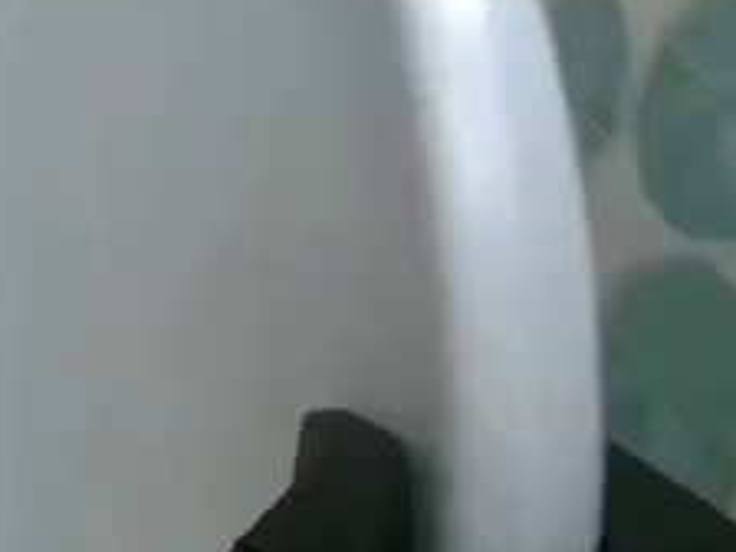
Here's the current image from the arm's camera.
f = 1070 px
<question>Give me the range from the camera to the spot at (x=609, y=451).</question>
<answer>0.092m.</answer>
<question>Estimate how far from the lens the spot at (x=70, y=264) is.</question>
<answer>0.173m.</answer>
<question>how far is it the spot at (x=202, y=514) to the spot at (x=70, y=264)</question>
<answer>0.053m.</answer>
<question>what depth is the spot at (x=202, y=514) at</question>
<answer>0.142m.</answer>
